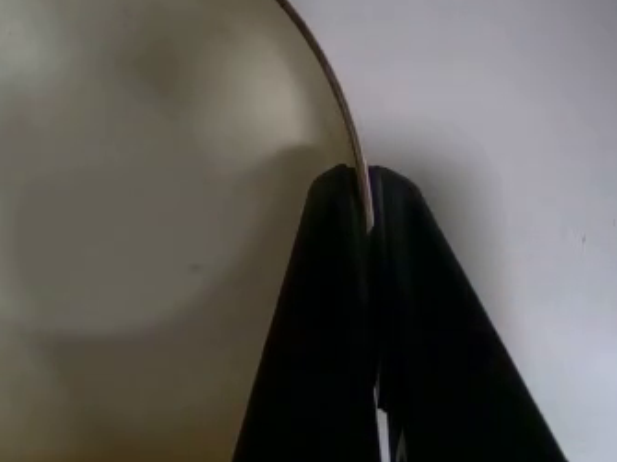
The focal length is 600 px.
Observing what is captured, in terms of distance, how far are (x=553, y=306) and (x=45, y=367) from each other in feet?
0.480

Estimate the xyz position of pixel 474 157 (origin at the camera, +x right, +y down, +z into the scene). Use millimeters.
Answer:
(46, -20, 165)

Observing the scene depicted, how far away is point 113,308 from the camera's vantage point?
181 millimetres

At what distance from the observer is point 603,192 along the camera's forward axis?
15.6cm

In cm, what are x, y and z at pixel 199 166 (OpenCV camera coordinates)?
(-3.1, -1.8, 17.1)

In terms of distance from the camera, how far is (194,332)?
17.7 centimetres

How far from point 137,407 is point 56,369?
0.091ft

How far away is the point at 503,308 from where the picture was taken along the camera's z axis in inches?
6.39

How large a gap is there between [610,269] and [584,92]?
4.7 cm

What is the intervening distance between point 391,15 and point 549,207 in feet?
0.232

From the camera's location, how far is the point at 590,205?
0.157 meters

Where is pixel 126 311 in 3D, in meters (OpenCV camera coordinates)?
(-0.054, 0.024, 0.181)

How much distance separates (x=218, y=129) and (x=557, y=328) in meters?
0.106

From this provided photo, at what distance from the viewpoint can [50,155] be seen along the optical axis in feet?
0.586

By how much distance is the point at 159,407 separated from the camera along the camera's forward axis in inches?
6.96

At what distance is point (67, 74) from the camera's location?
174 mm

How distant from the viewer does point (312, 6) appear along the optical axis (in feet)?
0.589

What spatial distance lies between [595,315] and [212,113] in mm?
116
